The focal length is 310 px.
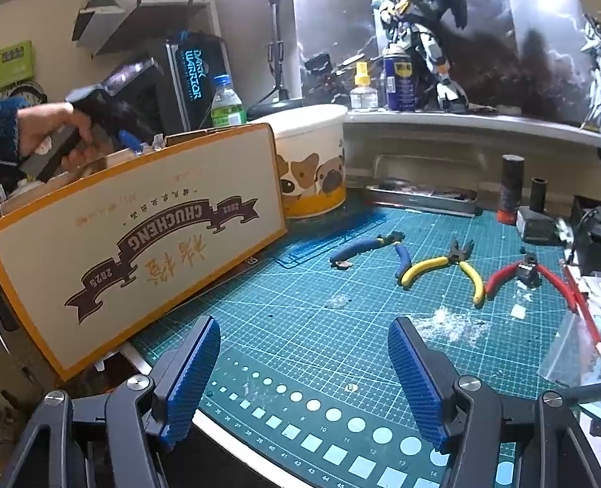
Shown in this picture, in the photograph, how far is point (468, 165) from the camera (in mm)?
471

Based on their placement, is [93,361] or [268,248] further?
[268,248]

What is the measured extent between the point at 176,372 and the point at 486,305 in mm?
263

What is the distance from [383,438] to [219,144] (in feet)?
0.993

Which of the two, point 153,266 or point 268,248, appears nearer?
point 153,266

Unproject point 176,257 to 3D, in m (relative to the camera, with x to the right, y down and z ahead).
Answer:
(-0.125, 0.013, 0.294)

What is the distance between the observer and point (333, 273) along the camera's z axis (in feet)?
1.077

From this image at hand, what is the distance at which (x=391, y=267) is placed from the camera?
0.323m

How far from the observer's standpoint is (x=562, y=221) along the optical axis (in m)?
0.343

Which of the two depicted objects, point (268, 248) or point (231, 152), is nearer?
point (231, 152)

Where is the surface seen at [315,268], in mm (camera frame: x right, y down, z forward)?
(16, 27, 342)

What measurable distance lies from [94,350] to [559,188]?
67.1 centimetres

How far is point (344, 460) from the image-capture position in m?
0.147

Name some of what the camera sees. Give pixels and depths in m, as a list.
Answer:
- box (139, 240): 0.257 m
- green cutting mat (305, 300): 0.292 m

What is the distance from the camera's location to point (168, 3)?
1.843 ft

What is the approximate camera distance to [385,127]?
1.806 ft

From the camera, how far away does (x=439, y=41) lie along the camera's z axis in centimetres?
37.9

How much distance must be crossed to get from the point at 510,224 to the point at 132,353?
48.7 cm
